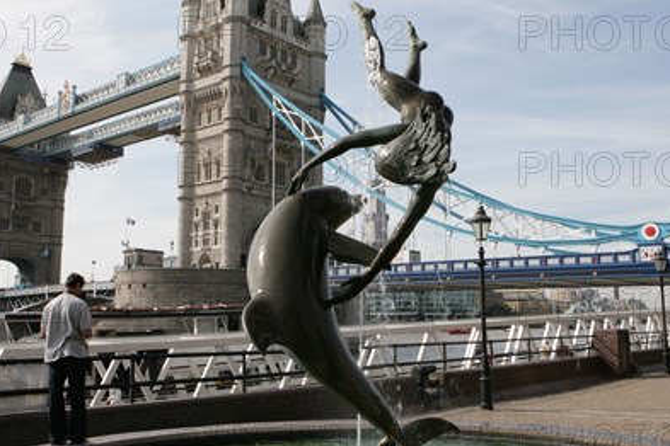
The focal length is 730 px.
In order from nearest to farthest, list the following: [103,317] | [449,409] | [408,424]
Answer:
[408,424]
[449,409]
[103,317]

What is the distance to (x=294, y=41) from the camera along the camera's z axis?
2361 inches

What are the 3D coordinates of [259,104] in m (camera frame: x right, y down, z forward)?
(-5.87, -9.28, 57.09)

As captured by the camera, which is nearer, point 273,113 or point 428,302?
point 273,113

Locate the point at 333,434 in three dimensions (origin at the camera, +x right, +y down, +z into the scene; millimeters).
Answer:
(-16, 2046, 7068)

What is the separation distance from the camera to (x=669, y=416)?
10.3 metres

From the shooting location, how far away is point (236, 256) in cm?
5152

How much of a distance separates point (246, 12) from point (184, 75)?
7.12m

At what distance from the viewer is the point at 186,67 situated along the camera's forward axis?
58.3 meters

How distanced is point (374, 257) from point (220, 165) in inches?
1996

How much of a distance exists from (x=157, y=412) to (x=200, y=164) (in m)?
49.2

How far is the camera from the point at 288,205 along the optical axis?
4.64 metres

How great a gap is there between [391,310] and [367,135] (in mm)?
51310

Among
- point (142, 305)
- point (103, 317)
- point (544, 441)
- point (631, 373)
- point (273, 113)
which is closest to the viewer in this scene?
point (544, 441)

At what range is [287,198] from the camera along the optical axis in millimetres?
4702

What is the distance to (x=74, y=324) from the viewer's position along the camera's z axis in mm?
6256

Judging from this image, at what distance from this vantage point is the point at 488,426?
7.07 meters

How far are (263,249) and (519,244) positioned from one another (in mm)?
52735

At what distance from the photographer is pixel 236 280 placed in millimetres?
45870

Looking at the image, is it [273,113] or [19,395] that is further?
[273,113]

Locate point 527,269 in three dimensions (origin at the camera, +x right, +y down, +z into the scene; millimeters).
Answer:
(12166, 2949, 46003)

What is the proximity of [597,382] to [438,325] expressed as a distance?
13.8 ft
